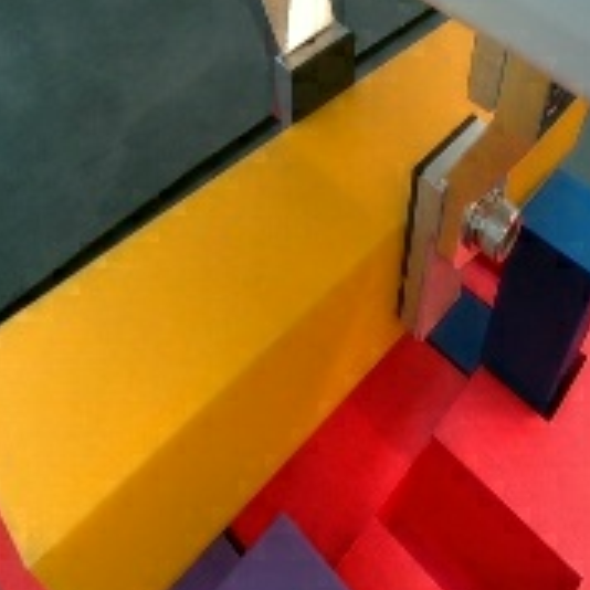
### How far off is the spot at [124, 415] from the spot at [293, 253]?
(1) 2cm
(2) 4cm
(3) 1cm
2

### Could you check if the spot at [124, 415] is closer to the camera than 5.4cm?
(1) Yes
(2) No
2

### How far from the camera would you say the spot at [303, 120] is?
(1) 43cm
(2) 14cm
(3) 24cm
2

